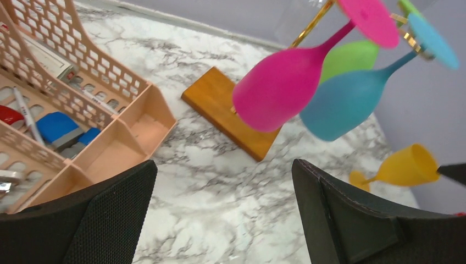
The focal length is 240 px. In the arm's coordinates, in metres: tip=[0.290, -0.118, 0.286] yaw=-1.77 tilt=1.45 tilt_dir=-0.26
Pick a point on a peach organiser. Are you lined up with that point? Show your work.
Peach organiser: at (44, 16)
Spot straight below the gripper: (151, 234)
Error right in the image ≈ -0.218 m
Error up in the image ≈ 0.270 m
Image right, in the arm's axes = (cos(yaw), sin(yaw)) = (cos(-1.77), sin(-1.77)) = (-0.198, -0.980)
Image up, in the arm's axes = (-sin(yaw), cos(yaw)) = (0.980, -0.198)
Move = error right · image right + error up · image up = -0.218 · (-0.198, -0.980) + 0.270 · (0.980, -0.198) = (0.308, 0.160) m
New position = tip + move = (0.290, -0.118) + (0.308, 0.160) = (0.598, 0.042) m
Distance to move = √(0.308² + 0.160²) = 0.347 m
Lined up (within 0.02 m)? 0.347 ≥ 0.02, so no
